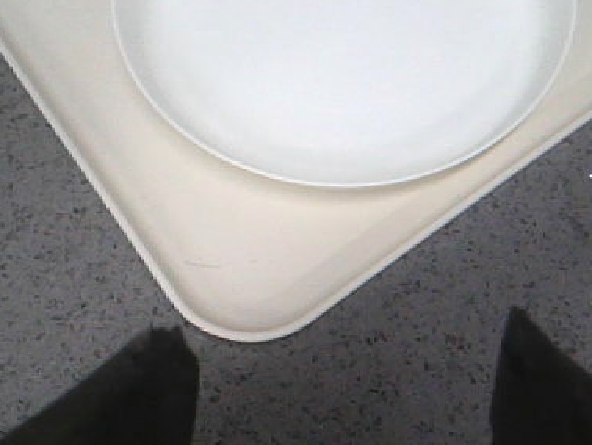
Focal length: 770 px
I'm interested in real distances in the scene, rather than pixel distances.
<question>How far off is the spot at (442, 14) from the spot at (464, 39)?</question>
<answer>Just about 1.5 cm.</answer>
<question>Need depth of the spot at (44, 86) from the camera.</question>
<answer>It's roughly 31.5 cm from the lens.</answer>
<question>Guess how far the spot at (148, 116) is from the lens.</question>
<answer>The spot at (148, 116) sits about 30.9 cm away.</answer>
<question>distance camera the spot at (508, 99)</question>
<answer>Looks like 29.7 cm.</answer>
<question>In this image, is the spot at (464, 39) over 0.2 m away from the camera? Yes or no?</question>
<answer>Yes</answer>
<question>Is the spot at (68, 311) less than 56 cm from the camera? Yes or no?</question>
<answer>Yes</answer>
